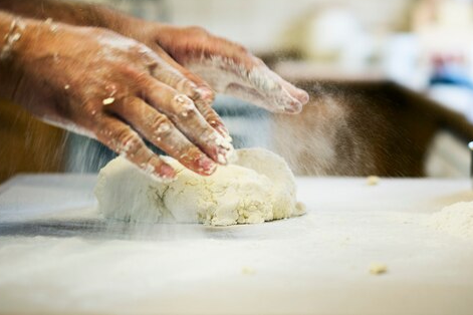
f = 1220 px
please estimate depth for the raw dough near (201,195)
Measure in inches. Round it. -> approximately 38 in
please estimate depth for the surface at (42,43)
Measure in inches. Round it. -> approximately 36 in
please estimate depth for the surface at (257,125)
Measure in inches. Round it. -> approximately 57 in
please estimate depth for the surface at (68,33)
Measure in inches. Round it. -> approximately 36 in
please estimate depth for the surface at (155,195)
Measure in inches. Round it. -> approximately 39 in
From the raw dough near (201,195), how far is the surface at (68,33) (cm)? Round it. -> approximately 17 cm
